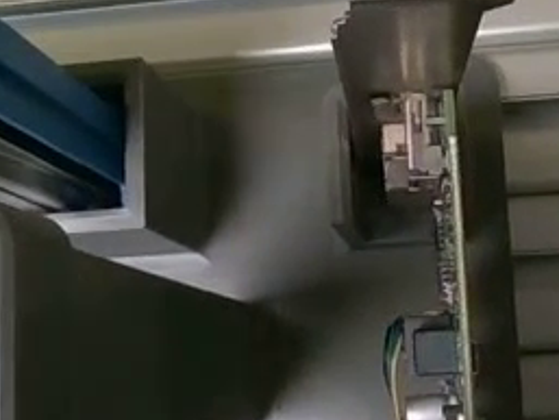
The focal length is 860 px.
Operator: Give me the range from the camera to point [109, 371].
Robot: 10.5 cm.
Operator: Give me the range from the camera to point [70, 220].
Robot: 19.0 cm.
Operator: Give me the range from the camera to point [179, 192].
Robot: 20.8 cm.
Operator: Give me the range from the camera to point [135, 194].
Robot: 18.9 cm.
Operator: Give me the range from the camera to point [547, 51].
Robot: 22.0 cm.
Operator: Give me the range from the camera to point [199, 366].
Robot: 15.3 cm.
